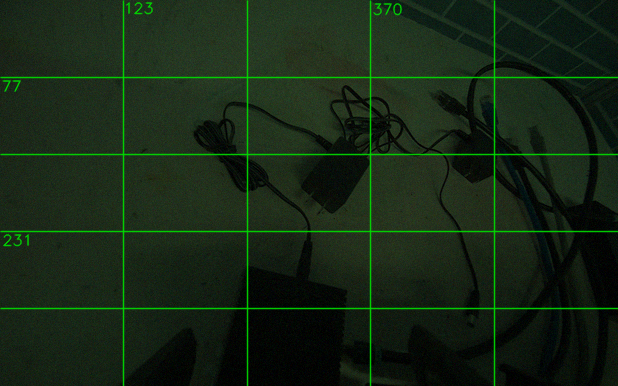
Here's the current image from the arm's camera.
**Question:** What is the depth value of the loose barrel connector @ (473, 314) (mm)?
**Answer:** 189

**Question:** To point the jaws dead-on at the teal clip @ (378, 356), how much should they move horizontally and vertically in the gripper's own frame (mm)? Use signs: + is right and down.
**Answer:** (52, 54)

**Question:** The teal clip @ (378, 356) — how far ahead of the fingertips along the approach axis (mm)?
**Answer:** 24

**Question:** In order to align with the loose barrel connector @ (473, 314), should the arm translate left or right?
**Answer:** right

